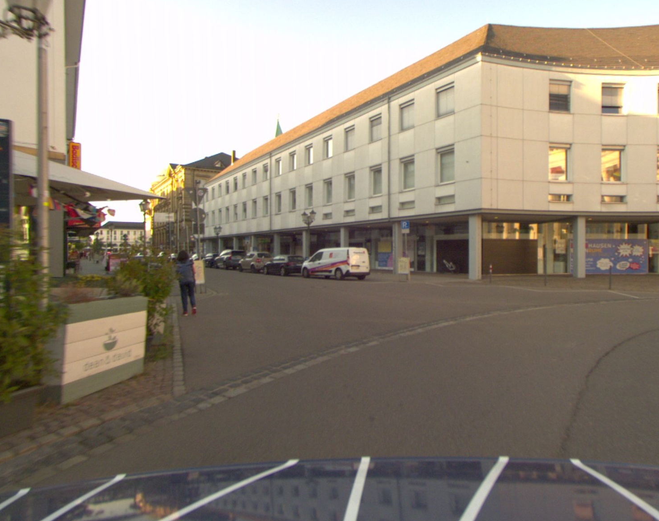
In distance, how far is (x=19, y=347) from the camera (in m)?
3.58

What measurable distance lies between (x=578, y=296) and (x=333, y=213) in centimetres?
2104

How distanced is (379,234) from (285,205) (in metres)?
9.91

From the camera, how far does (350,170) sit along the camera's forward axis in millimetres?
30328

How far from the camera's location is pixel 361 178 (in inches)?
1109

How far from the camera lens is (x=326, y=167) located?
33408 mm

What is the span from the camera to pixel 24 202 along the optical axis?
18.1ft

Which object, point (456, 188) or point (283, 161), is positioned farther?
point (283, 161)

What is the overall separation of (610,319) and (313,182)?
2856 centimetres

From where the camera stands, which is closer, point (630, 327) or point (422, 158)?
point (630, 327)

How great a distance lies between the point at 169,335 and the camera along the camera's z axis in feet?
26.0

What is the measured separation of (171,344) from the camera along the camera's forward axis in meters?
7.72

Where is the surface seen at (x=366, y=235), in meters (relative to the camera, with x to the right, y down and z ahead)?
(4.00, -2.56, 41.01)

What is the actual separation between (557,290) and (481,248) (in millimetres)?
5338

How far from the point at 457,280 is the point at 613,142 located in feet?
37.4

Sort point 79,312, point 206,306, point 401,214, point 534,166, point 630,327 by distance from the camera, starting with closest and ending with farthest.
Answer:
1. point 79,312
2. point 630,327
3. point 206,306
4. point 534,166
5. point 401,214

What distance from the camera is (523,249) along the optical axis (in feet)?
79.0

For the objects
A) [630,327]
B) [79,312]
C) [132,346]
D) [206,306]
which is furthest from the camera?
[206,306]

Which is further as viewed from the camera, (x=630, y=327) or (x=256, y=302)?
(x=256, y=302)

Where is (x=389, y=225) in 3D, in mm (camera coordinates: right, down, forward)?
(4464, -2519, 28654)

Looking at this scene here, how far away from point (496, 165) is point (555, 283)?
6.73 metres

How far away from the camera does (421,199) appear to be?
940 inches

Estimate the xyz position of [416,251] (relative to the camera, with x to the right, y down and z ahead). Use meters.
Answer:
(6.43, -0.69, 29.00)
